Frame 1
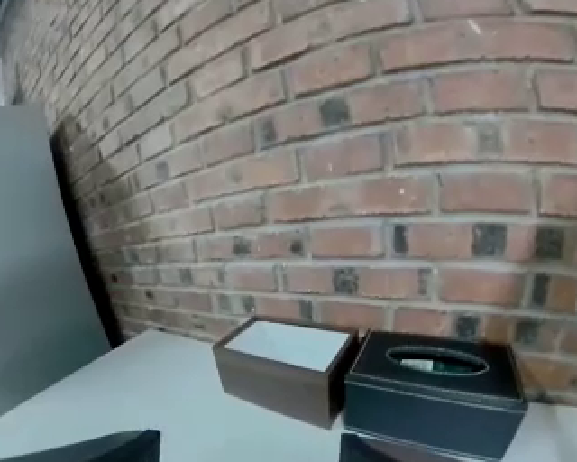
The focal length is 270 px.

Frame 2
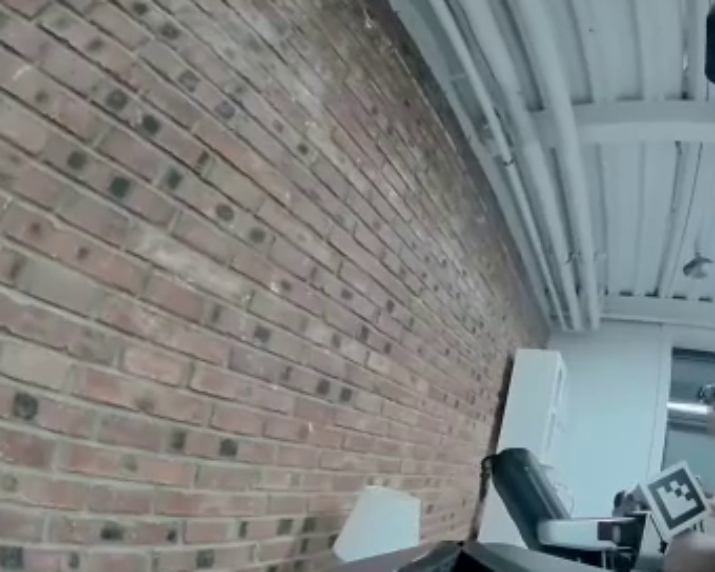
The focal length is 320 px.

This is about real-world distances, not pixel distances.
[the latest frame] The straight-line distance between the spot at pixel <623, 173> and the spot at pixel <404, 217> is 1565 millimeters.
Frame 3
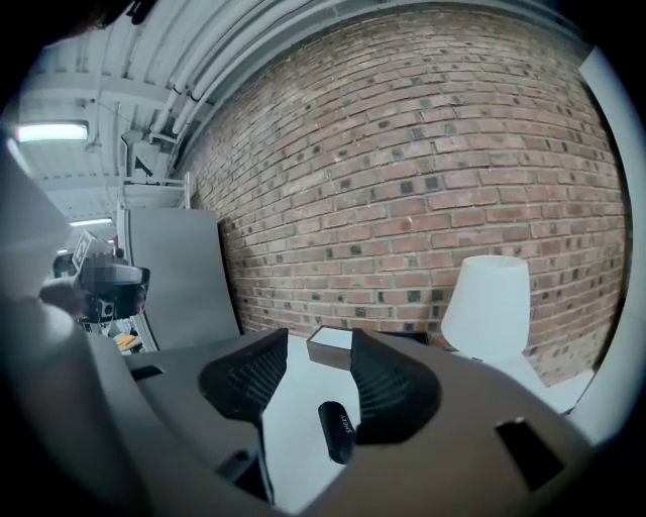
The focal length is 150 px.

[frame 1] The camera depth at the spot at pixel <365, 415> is 284 millimeters.
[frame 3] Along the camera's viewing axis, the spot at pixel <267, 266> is 763 millimeters out.
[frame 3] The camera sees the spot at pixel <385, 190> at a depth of 458 millimeters.
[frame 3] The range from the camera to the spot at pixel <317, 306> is 651 millimeters.
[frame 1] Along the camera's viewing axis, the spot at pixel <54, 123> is 777 millimeters out.
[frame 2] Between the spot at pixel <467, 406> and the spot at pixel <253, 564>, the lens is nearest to the spot at pixel <253, 564>.
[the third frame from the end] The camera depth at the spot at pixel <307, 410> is 319 millimeters.
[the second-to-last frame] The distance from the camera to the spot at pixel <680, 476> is 166 millimeters.
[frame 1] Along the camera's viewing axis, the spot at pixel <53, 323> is 618 millimeters out.
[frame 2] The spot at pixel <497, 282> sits 1661 millimeters from the camera.
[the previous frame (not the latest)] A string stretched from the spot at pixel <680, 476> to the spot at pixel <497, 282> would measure 1575 millimeters.
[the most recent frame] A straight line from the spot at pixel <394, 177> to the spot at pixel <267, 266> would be 684 millimeters long.
